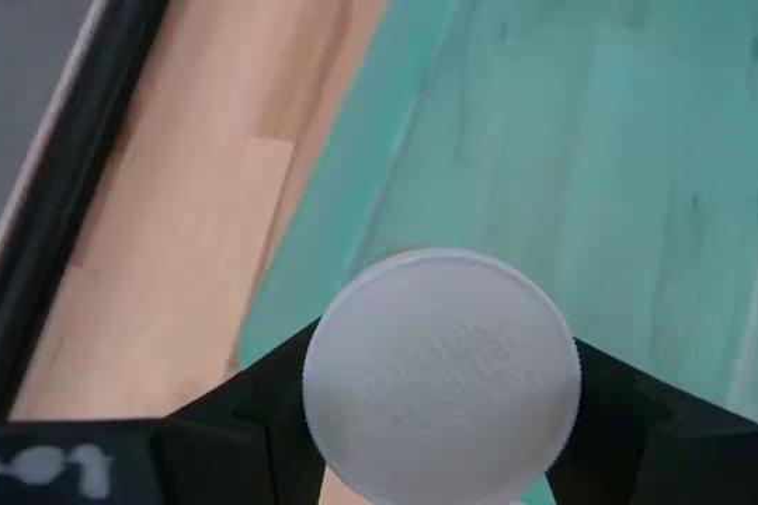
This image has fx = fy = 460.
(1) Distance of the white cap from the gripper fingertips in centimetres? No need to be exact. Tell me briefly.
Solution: About 4 centimetres from the white cap.
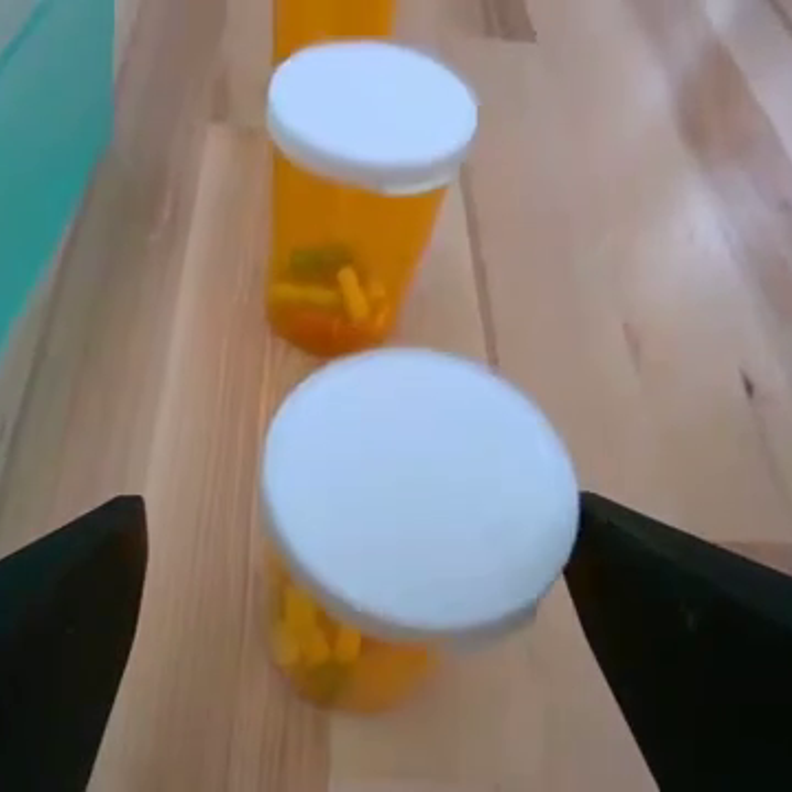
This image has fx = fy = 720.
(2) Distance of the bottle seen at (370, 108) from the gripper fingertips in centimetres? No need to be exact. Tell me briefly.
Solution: About 9 centimetres from the bottle seen at (370, 108).
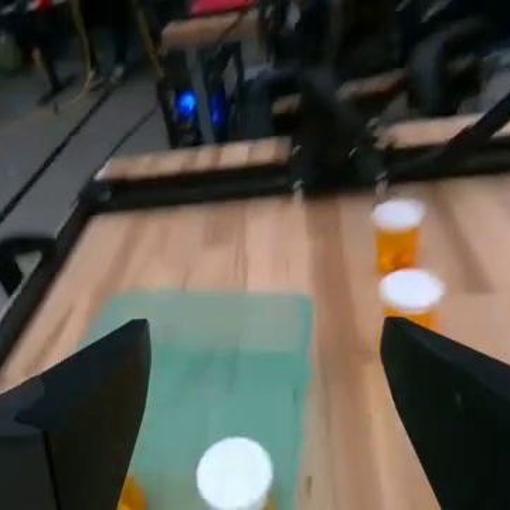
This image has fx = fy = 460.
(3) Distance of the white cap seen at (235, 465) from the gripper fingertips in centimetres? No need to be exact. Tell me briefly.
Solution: About 19 centimetres from the white cap seen at (235, 465).
